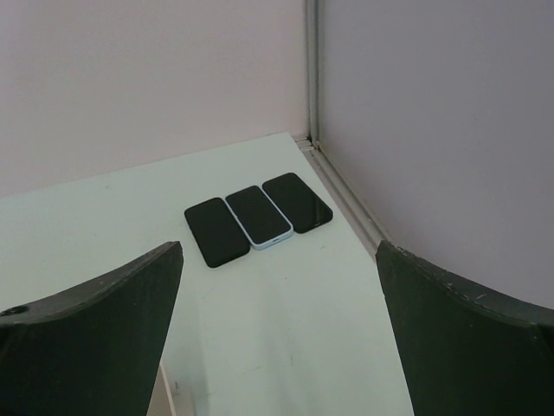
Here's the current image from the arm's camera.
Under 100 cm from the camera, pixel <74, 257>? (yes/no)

yes

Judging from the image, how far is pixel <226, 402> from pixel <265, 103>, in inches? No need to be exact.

My estimate is 23 in.

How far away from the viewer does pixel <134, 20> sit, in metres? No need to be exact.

It's 0.59 m away.

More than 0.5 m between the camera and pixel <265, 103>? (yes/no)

yes

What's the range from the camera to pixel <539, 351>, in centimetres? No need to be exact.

About 6 cm from the camera.

